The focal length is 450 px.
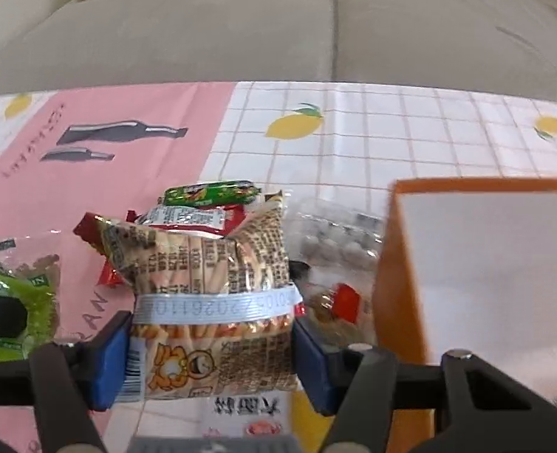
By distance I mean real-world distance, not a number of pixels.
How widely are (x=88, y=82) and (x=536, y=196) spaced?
2.147 feet

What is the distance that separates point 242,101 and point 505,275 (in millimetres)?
384

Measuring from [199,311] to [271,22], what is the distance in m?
0.724

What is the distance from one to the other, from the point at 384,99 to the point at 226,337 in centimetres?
50.0

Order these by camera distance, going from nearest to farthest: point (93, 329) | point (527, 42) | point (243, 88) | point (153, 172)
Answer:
point (93, 329), point (153, 172), point (243, 88), point (527, 42)

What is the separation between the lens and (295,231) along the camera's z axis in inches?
16.00

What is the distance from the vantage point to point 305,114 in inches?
21.44

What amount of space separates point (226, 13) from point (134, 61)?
207 mm

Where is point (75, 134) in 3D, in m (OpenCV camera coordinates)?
(-0.266, -0.122, 0.548)

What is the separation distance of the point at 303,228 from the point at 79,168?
277 millimetres

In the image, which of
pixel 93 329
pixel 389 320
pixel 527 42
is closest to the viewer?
pixel 389 320

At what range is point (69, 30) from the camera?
810 mm

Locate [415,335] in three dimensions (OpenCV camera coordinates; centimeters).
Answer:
(6.8, 5.3, 21.2)

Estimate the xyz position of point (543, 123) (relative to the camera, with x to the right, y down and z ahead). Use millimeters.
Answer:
(355, -130, 516)

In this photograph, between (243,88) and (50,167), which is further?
(243,88)

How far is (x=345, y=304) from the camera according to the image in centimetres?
30.9

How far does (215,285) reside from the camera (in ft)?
0.420

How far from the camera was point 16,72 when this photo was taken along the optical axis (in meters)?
0.720

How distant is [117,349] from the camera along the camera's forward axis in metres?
0.106

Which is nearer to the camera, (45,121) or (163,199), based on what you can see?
(163,199)

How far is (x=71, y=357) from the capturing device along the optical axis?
0.087 meters

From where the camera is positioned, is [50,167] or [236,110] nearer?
[50,167]

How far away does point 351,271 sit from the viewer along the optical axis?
1.237 ft
